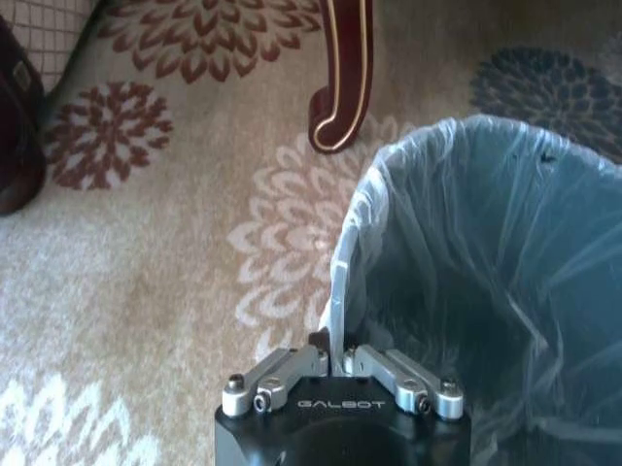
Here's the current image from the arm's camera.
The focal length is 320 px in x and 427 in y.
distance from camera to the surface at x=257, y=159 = 61.6 cm
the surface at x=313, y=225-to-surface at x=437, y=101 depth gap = 14.9 cm
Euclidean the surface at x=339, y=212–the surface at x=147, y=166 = 37.4 cm
